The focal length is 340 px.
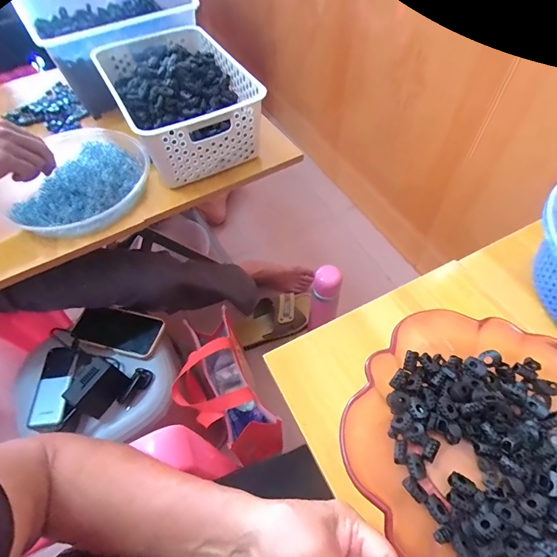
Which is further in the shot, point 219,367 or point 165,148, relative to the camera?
point 219,367

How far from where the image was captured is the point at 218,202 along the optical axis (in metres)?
1.08

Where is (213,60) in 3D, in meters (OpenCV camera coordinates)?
(-0.116, -0.391, 0.612)

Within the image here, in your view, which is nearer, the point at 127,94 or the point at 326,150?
the point at 127,94

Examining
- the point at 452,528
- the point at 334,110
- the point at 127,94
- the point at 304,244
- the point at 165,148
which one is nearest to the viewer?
the point at 452,528

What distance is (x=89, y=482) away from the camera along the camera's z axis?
0.27m

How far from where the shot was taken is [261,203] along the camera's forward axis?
1.15 m

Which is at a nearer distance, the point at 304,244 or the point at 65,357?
the point at 65,357

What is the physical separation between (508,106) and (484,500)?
25.15 inches

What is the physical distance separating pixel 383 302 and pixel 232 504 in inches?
11.03

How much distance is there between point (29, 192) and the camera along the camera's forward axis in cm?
54.5

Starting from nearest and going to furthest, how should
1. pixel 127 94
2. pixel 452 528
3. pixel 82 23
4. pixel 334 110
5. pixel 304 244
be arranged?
pixel 452 528 → pixel 127 94 → pixel 82 23 → pixel 334 110 → pixel 304 244

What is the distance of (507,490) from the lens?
303mm

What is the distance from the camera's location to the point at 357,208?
120.1 cm

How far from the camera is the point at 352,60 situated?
94.9cm

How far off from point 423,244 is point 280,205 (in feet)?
1.58

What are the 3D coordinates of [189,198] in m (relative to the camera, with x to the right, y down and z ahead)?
(-0.145, -0.130, 0.555)

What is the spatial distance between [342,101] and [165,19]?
0.57m

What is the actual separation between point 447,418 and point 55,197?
1.863 ft

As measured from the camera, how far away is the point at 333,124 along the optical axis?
3.602 ft

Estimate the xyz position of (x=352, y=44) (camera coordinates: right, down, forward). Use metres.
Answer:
(0.201, -0.635, 0.927)

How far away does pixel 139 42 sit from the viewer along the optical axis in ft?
2.05

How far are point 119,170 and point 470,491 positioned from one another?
592mm
